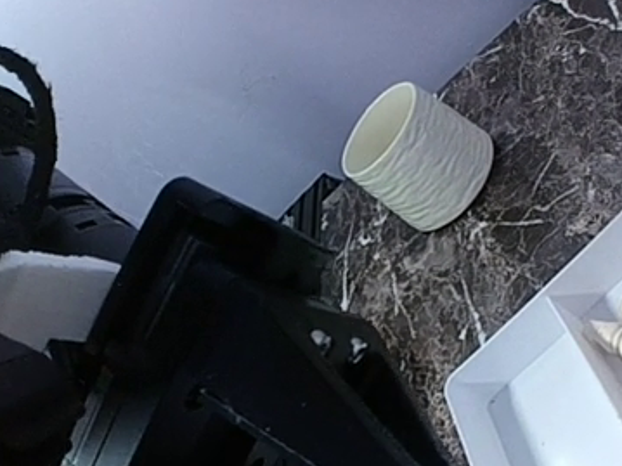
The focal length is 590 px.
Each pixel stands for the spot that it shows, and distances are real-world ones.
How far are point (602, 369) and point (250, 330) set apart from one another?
0.703 feet

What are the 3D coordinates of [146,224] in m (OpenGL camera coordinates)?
(-0.034, 0.002, -0.120)

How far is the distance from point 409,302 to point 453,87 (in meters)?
0.24

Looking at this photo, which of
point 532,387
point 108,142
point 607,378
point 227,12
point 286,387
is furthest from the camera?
point 108,142

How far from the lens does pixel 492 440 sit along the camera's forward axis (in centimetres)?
30.5

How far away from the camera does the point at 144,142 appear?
2.386 feet

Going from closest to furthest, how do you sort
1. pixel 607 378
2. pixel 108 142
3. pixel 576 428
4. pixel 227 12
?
pixel 607 378, pixel 576 428, pixel 227 12, pixel 108 142

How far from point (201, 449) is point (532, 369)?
245 millimetres

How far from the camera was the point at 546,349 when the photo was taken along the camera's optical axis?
31.8cm

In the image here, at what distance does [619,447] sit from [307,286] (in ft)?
0.64

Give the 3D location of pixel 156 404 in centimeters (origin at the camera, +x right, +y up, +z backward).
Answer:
(-3.1, -3.3, -11.1)

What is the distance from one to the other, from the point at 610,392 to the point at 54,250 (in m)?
0.23

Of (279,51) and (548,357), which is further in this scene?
(279,51)

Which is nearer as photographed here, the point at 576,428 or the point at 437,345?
the point at 576,428

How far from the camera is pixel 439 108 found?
1.466ft

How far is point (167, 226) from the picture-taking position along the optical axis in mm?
120

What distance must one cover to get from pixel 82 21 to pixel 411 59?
1.219ft

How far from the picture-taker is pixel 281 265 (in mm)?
149

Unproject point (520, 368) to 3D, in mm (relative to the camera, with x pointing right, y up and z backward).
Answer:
(122, -78, -325)

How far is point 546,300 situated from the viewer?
30.0 cm

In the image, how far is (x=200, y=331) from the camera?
11.3cm

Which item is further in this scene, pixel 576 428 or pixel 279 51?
pixel 279 51

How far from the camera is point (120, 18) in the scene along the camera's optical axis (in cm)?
61.6
